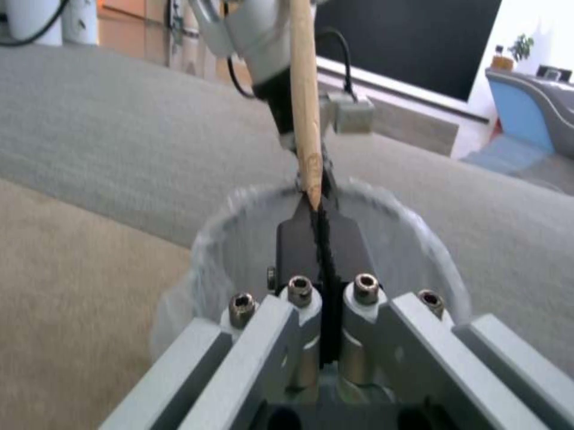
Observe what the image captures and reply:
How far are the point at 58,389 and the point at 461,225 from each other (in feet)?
5.052

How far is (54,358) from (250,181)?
0.840m

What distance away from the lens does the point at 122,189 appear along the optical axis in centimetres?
98.1

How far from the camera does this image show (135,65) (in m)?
2.394

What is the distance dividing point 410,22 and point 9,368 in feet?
13.491

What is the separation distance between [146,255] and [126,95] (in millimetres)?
1365

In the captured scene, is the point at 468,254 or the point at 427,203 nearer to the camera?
the point at 468,254

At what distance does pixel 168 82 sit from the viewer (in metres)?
2.233

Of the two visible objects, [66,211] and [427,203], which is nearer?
[66,211]

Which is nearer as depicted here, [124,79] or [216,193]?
[216,193]

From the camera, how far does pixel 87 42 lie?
2507mm

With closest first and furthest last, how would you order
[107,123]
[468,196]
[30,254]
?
[30,254] < [107,123] < [468,196]

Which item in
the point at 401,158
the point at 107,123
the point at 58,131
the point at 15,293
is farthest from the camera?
the point at 401,158

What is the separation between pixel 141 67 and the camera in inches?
93.62

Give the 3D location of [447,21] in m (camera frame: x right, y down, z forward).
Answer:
(1.939, -1.759, 3.434)

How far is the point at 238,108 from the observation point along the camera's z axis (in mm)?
2108

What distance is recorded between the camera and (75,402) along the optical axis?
0.464 meters

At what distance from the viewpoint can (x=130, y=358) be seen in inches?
20.55

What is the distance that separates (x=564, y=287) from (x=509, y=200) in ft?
2.551

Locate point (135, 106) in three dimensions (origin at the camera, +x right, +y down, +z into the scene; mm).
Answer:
(-881, -471, 1652)

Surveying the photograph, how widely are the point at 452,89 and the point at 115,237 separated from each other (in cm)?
401.5

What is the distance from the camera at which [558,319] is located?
97.0 centimetres

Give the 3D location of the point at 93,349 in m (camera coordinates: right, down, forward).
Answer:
(-0.362, 0.189, 0.530)
